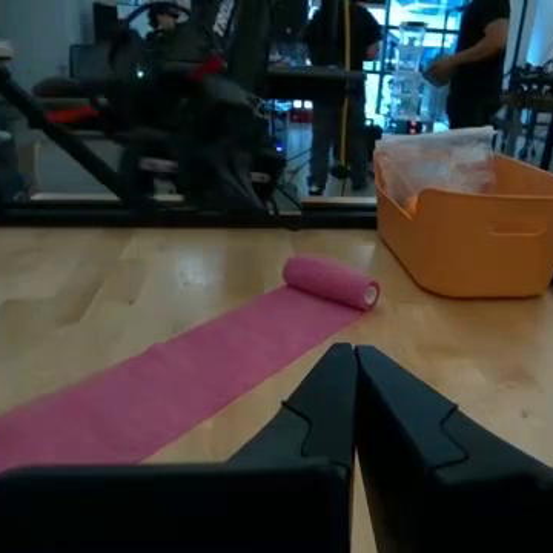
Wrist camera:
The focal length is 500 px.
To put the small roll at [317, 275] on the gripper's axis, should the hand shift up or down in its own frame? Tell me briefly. Go down.
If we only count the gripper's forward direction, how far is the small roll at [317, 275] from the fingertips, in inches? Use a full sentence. The axial distance from the jaws to the small roll at [317, 275] is 15.4 inches.
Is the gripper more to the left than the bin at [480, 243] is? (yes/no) Yes.
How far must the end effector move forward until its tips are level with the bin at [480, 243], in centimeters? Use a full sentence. Along the tool axis, the bin at [480, 243] sits beyond the tool tip by 38.8 centimeters.
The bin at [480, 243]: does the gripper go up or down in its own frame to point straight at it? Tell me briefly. Shift down.
